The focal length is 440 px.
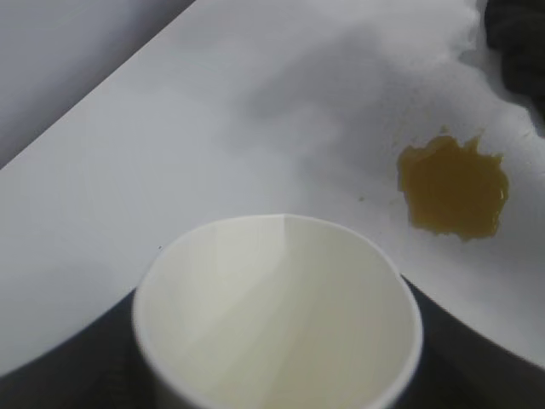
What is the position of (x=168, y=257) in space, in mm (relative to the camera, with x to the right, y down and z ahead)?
(-28, 17, 113)

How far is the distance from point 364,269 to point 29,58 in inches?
11.37

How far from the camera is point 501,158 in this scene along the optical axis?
0.823 feet

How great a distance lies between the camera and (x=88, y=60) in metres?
0.329

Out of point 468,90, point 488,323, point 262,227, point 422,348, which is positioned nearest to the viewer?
point 422,348

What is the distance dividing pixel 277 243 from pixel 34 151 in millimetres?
237

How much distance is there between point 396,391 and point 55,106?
31.7 cm

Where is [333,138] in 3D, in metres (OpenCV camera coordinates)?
(0.034, -0.033, 0.271)

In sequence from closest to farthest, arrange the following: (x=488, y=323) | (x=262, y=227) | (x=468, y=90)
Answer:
(x=262, y=227) < (x=488, y=323) < (x=468, y=90)

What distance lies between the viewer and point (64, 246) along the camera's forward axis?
0.268 meters

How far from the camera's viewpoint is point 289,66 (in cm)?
29.5

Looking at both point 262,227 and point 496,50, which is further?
point 496,50

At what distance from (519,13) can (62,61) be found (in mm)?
299

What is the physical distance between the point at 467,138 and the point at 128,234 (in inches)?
8.23

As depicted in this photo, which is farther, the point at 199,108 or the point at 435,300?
the point at 199,108

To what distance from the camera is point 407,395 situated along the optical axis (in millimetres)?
93

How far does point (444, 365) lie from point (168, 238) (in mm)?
210

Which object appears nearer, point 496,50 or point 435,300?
point 435,300

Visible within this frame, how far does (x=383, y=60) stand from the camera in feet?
0.939

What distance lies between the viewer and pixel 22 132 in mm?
321

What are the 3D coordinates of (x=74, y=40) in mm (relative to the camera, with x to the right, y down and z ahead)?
(-146, -109, 318)

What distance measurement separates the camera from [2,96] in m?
0.304

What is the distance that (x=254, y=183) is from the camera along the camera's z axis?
10.52 inches
